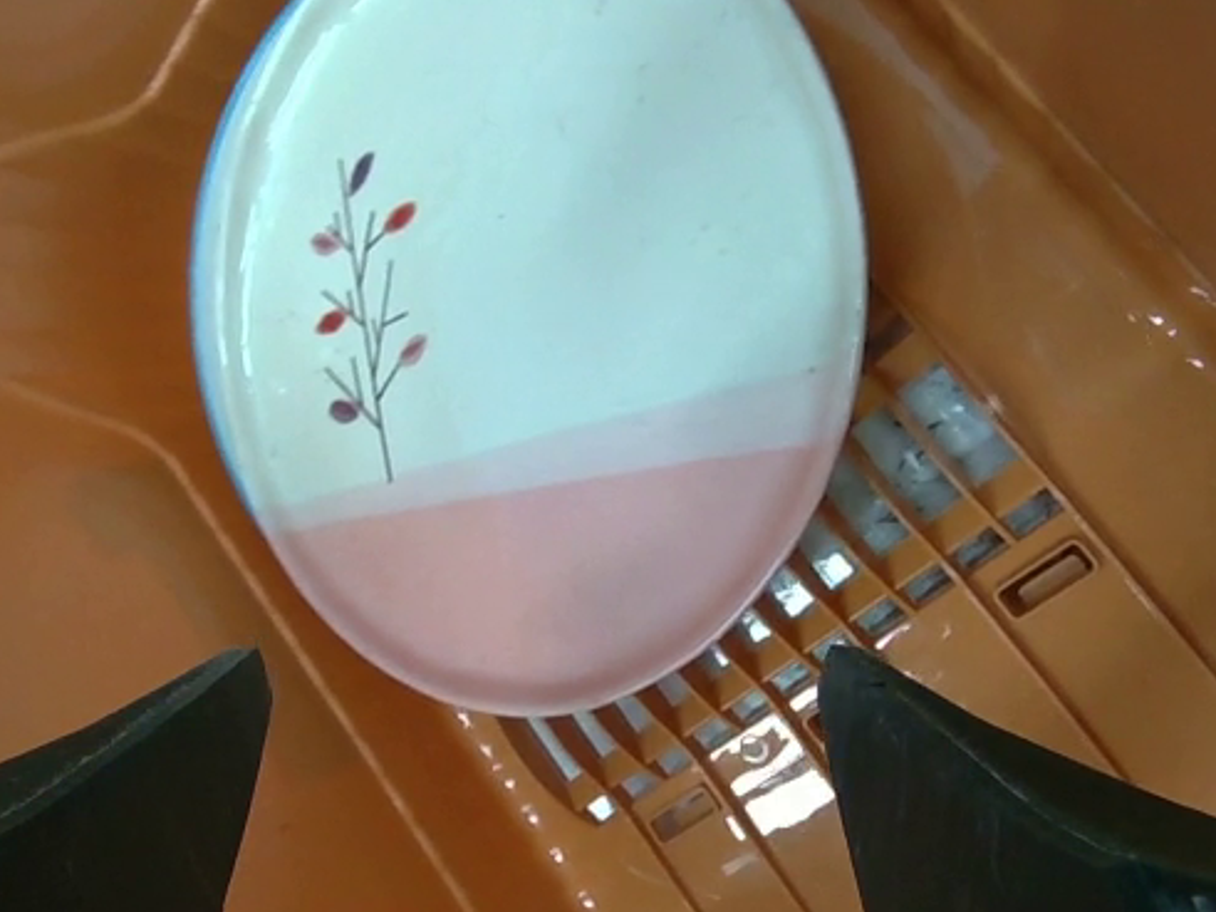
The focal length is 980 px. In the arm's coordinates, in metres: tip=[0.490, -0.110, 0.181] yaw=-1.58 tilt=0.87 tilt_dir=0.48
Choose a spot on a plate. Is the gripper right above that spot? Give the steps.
Plate: at (531, 241)
Going straight down, the gripper lands at: (722, 591)
Error right in the image ≈ -0.055 m
Error up in the image ≈ 0.082 m
Image right, in the arm's axes = (cos(yaw), sin(yaw)) = (cos(-1.58), sin(-1.58)) = (-0.009, -1.000)
Image up, in the arm's axes = (-sin(yaw), cos(yaw)) = (1.000, -0.009)
Move = error right × image right + error up × image up = -0.055 × (-0.009, -1.000) + 0.082 × (1.000, -0.009) = (0.082, 0.054) m
Target = tip + move = (0.490, -0.110) + (0.082, 0.054) = (0.572, -0.056) m
Length of the move = √(0.082² + 0.054²) = 0.098 m
Lined up (within 0.02 m)? 0.098 ≥ 0.02, so no
